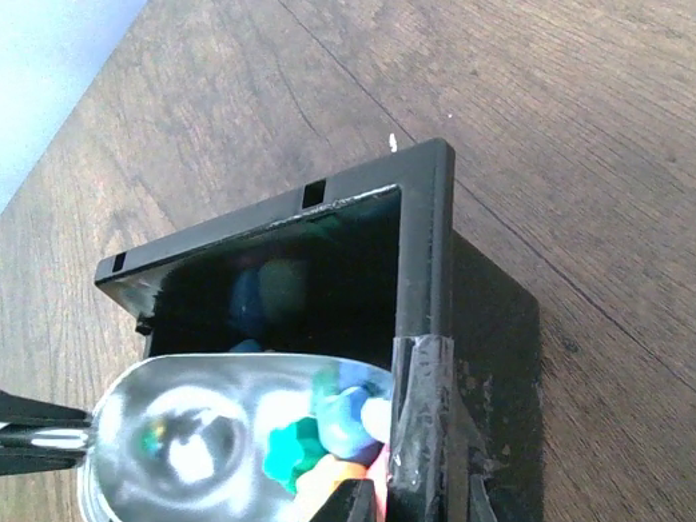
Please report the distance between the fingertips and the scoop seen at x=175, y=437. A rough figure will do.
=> I estimate 5in.
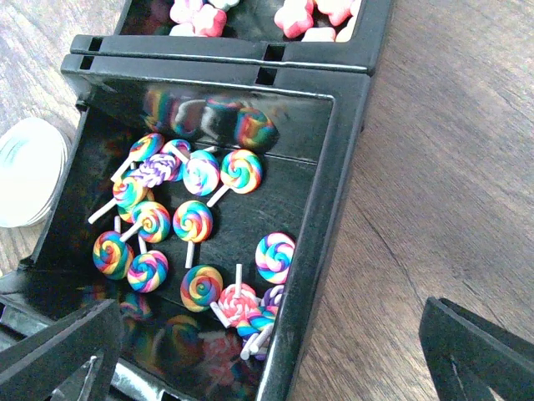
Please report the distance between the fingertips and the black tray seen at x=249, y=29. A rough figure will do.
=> I estimate 7in.
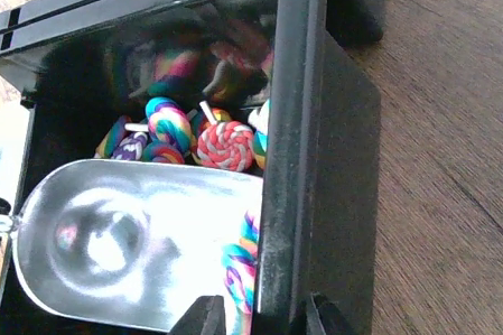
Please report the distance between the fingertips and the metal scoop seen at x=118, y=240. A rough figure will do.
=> I estimate 3in.
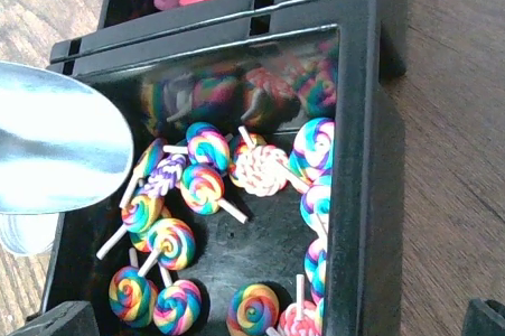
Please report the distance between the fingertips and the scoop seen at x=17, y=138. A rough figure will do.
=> I estimate 5in.
